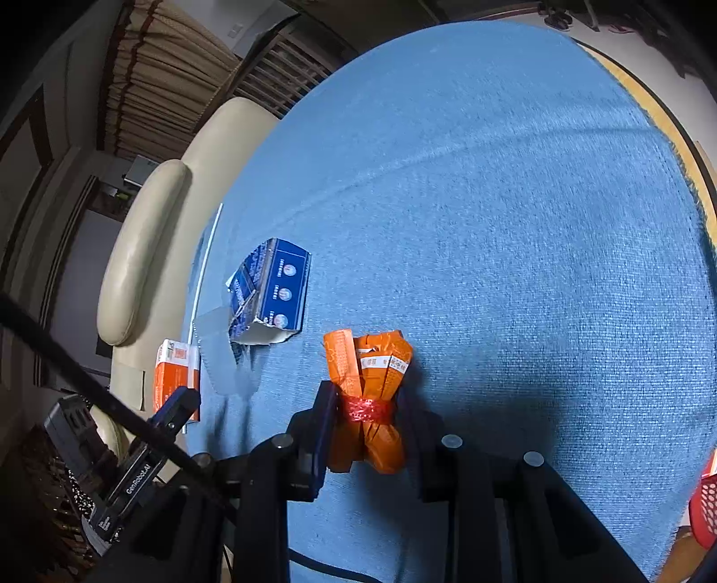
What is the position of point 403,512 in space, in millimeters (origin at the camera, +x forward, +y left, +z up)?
(124, -23, -109)

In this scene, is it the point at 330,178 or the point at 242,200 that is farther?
the point at 242,200

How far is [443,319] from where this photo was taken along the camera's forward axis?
0.142 metres

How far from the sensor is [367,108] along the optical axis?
0.864ft

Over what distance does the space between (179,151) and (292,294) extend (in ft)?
14.137

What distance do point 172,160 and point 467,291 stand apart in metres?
0.830

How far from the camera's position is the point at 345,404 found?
0.103 m

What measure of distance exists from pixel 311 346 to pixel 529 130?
22.4cm

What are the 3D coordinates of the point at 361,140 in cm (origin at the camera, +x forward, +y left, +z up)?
(24.6, 0.2, 18.2)

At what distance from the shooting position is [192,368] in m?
0.386

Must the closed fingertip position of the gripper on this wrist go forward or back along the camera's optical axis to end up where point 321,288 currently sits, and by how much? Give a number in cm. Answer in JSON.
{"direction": "forward", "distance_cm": 8.9}

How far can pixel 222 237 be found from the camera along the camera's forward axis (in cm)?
49.5

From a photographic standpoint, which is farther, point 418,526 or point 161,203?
point 161,203

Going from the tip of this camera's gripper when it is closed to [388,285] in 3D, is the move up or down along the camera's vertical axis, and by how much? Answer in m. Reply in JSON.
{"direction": "up", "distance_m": 0.055}

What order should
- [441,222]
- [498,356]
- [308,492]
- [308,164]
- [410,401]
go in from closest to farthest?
[308,492] → [410,401] → [498,356] → [441,222] → [308,164]

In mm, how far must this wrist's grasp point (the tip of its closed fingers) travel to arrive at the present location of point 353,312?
71

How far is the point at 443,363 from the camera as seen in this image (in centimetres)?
13.6

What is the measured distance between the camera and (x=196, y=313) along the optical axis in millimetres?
492

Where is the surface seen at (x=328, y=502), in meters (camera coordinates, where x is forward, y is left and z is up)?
(0.160, 0.024, -0.130)

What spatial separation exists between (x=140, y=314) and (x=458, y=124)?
739 mm

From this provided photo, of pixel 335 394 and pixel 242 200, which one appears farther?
pixel 242 200

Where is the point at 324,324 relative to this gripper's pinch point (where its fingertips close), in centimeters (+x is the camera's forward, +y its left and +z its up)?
(7.6, 3.0, 3.0)

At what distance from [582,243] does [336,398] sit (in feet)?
0.437

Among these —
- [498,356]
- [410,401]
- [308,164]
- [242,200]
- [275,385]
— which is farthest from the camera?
[242,200]

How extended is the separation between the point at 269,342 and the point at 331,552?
17.9 cm

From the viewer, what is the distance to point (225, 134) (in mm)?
628

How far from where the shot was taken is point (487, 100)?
0.152 metres
